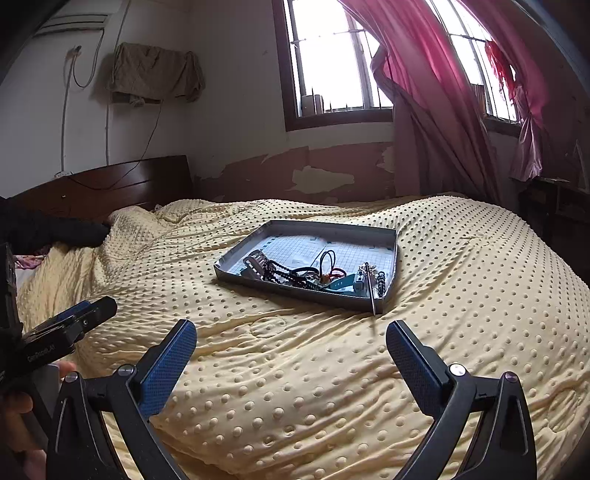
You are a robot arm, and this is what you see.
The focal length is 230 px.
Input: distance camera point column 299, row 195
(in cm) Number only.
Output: 137.4
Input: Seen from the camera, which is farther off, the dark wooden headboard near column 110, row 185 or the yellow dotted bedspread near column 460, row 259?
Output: dark wooden headboard
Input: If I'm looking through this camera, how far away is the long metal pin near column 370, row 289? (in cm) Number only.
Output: 32.9
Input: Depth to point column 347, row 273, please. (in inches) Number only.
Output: 17.1
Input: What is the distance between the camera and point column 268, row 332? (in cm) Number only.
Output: 31.6
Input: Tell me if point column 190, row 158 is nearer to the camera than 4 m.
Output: yes
